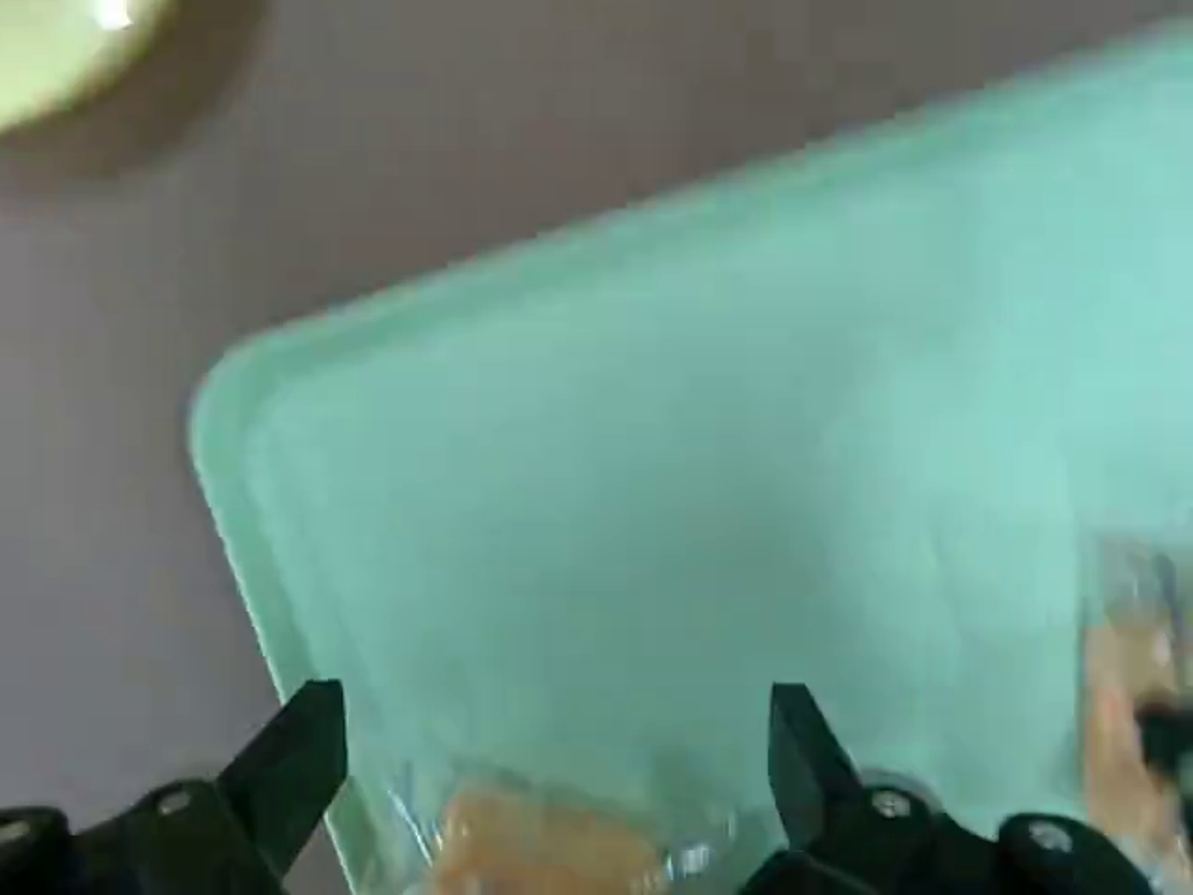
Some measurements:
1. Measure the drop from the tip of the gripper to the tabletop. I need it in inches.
about 3.4 inches
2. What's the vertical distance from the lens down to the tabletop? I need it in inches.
about 9.3 inches
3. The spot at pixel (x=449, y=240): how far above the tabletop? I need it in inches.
about 0.0 inches
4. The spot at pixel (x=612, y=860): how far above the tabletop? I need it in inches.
about 0.8 inches
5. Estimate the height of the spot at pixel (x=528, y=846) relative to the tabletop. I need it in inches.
about 1.0 inches
